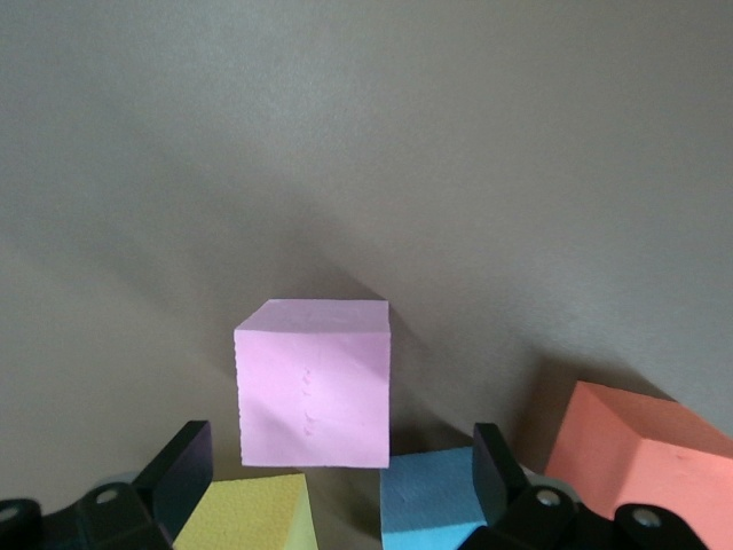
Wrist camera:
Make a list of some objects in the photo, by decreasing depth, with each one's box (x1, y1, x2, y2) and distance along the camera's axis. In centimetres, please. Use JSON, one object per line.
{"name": "yellow foam block", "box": [174, 474, 317, 550], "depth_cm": 22.3}
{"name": "blue foam block", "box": [380, 447, 486, 550], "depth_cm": 21.1}
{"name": "orange foam block", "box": [545, 382, 733, 550], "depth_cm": 19.7}
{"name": "pink foam cube", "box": [235, 299, 391, 467], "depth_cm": 17.8}

